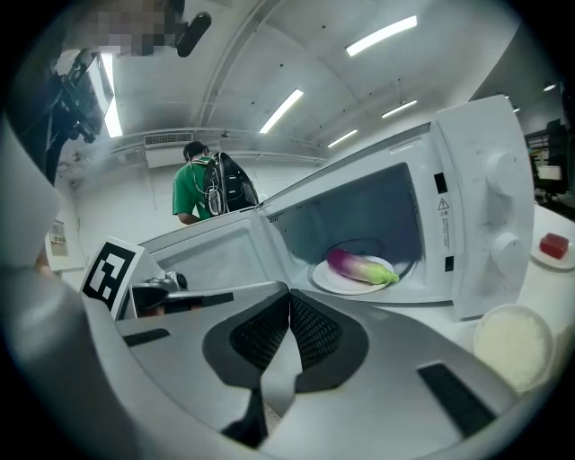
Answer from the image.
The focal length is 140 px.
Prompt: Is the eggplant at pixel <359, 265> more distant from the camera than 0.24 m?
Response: No

